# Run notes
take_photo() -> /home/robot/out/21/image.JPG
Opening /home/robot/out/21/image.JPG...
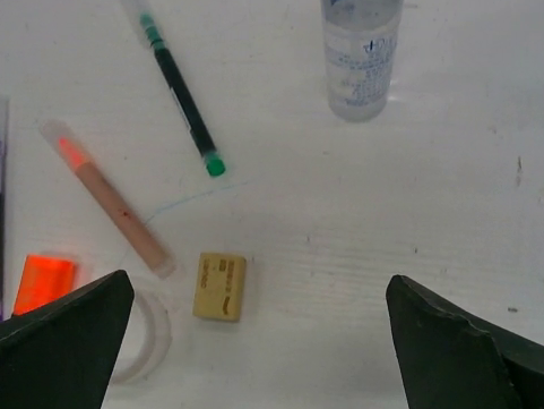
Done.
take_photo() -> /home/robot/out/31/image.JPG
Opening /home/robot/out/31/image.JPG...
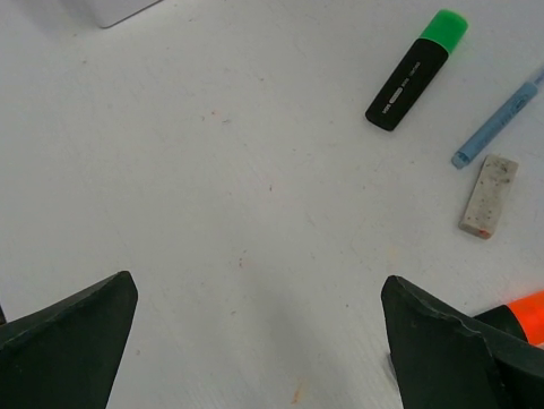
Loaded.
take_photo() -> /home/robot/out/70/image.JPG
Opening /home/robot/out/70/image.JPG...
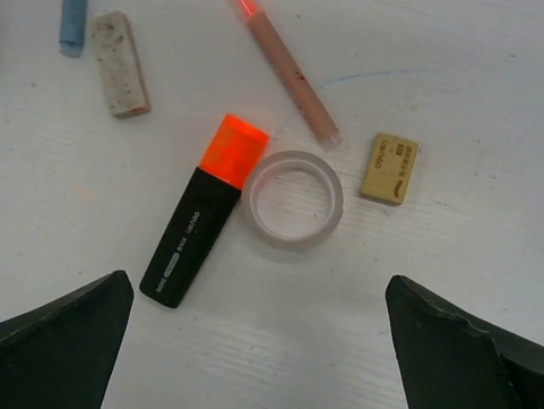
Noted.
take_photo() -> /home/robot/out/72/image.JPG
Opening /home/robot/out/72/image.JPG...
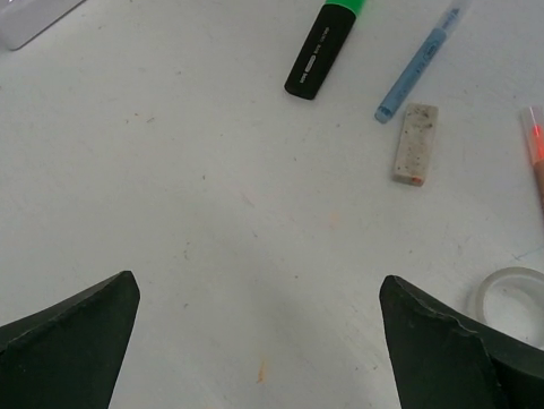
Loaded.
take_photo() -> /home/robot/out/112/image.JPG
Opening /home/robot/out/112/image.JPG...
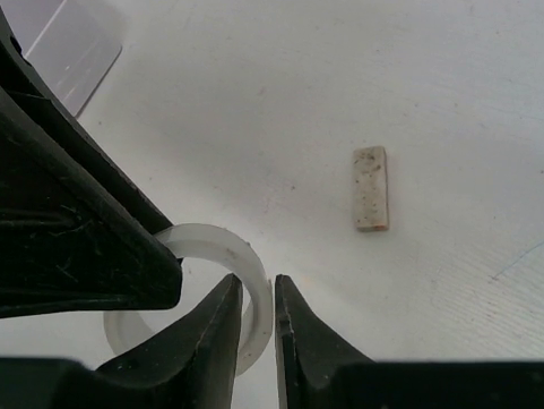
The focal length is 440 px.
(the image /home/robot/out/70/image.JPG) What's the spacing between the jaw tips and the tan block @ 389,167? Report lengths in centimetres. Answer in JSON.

{"result_cm": 10.9}

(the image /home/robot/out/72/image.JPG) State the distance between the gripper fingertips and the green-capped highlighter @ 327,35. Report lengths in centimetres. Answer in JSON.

{"result_cm": 23.6}

